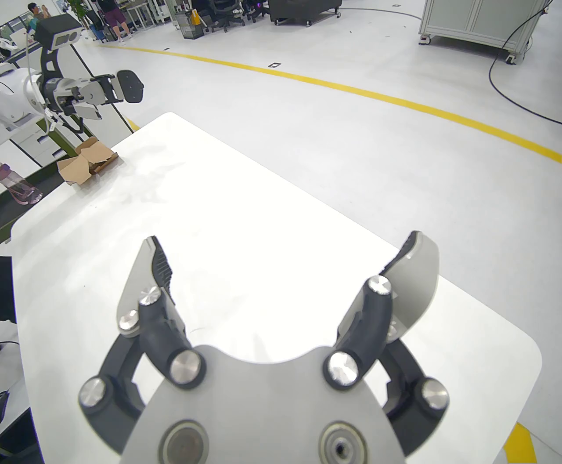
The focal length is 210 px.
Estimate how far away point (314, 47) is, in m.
2.373
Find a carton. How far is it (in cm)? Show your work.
Location: (94, 155)
Opposite edges: (63, 178), (105, 146)
Size in the image = sqrt((105 - 63)^2 + (178 - 146)^2) = 53 px
True size: about 13.9 cm
Distance = focal length * true size / size in the image = 210 * 13.9 / 53 = 55.1 cm
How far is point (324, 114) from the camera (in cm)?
160.1
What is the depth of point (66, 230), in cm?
46.4
